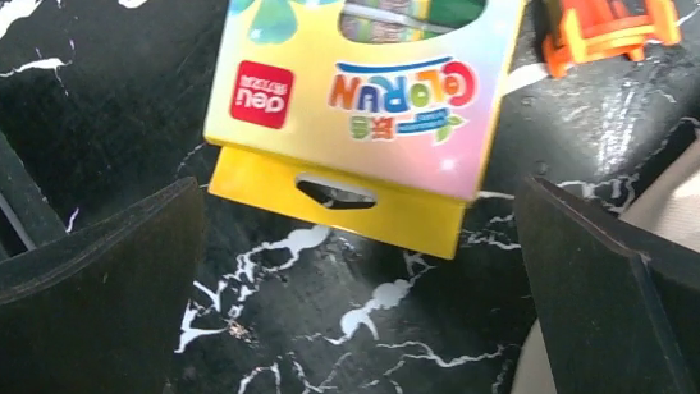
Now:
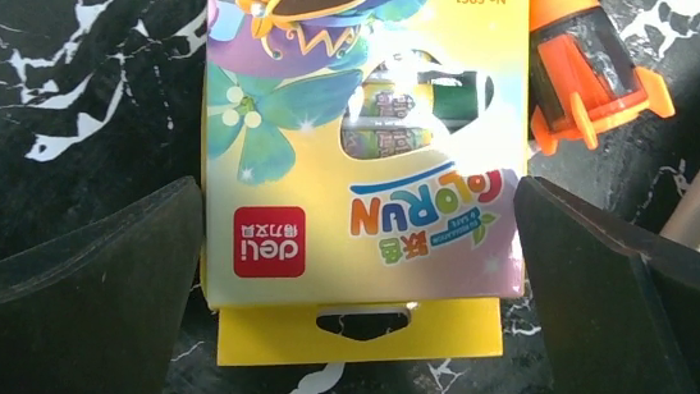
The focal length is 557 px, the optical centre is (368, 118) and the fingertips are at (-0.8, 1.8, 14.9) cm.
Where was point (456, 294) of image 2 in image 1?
[411, 183]
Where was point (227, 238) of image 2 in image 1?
[229, 83]
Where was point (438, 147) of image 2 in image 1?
[423, 45]
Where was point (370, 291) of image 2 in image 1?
[335, 158]
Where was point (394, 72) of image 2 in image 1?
out of view
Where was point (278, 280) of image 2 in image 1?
[262, 128]
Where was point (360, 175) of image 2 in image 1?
[347, 55]
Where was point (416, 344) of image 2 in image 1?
[382, 228]
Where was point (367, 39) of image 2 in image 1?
out of view
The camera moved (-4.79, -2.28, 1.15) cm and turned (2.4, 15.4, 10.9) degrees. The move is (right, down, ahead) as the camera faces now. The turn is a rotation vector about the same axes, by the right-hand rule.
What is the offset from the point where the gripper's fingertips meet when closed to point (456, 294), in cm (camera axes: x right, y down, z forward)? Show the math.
Same point in image 1: (411, 183)
Lens distortion: small
With the camera's turn undone = (411, 183) rotated by (-2.4, -15.4, -10.9) degrees = (275, 213)
Shift in x = 275 - 456 = -181 px
Pixels from centre = 275 - 368 = -93 px
Depth = (focal length × move right - pixels from centre × move ahead) / shift = (557 × (-4.79) - (-93) × 1.15) / (-181) = (-2668.03 - (-106.95)) / (-181) = -2561.08 / (-181) = 14.1 cm
Right of the camera = (x - centre x) × depth / focal length = (456 - 368) × 14.1 / 557 = 2.2 cm
Down from the camera = (y - centre y) × depth / focal length = (294 - 118) × 14.1 / 557 = 4.5 cm
From the fingertips = (right, down, depth) - fingertips = (2.2, 4.5, 14.1) - (-0.8, 1.8, 14.9) = (3.0, 2.7, -0.8) cm
Is that point where the fingertips would close? maybe
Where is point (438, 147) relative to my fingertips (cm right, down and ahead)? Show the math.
Same point in image 1: (423, 45)
Lens distortion: small
With the camera's turn undone = (423, 45) rotated by (-2.4, -15.4, -10.9) degrees = (260, 73)
Shift in x = 260 - 438 = -178 px
Pixels from centre = 260 - 368 = -108 px
Depth = (focal length × move right - pixels from centre × move ahead) / shift = (557 × (-4.79) - (-108) × 1.15) / (-178) = (-2668.03 - (-124.2)) / (-178) = -2543.83 / (-178) = 14.3 cm
Right of the camera = (x - centre x) × depth / focal length = (438 - 368) × 14.3 / 557 = 1.8 cm
Down from the camera = (y - centre y) × depth / focal length = (147 - 118) × 14.3 / 557 = 0.7 cm
From the fingertips = (right, down, depth) - fingertips = (1.8, 0.7, 14.3) - (-0.8, 1.8, 14.9) = (2.6, -1.1, -0.6) cm
Is that point where the fingertips would close? maybe
